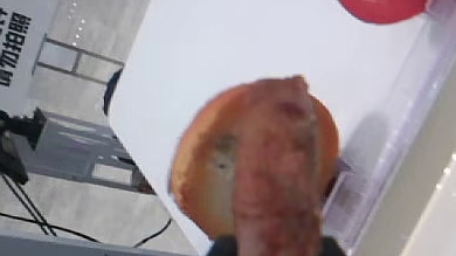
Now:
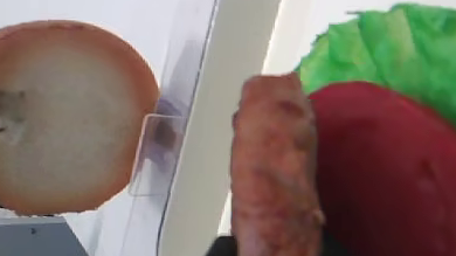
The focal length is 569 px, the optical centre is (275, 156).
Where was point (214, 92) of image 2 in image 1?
[410, 163]
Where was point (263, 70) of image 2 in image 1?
[454, 151]
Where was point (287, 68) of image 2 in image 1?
out of view
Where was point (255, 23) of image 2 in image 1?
out of view
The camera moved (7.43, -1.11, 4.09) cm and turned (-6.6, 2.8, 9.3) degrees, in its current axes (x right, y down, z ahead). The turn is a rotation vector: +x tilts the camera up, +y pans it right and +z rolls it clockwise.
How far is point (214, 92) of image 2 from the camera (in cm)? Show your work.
Match in image 1: (410, 163)
Lens distortion: small
With the camera's turn undone = (410, 163) rotated by (6.6, -2.8, -9.3) degrees = (376, 78)
Disparity in x = 376 - 214 = 162 px
Pixels from centre = 376 - 275 = 101 px
Depth = (focal length * move right - pixels from centre * move ahead) / disparity = (569 * 7.43 - 101 * 4.09) / 162 = (4227.67 - 413.09) / 162 = 3814.58 / 162 = 23.5 cm
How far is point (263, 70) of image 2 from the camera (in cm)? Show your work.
Match in image 1: (454, 151)
Lens distortion: small
With the camera's turn undone = (454, 151) rotated by (6.6, -2.8, -9.3) degrees = (417, 59)
Disparity in x = 417 - 263 = 154 px
Pixels from centre = 417 - 275 = 142 px
Depth = (focal length * move right - pixels from centre * move ahead) / disparity = (569 * 7.43 - 142 * 4.09) / 154 = (4227.67 - 580.78) / 154 = 3646.89 / 154 = 23.7 cm
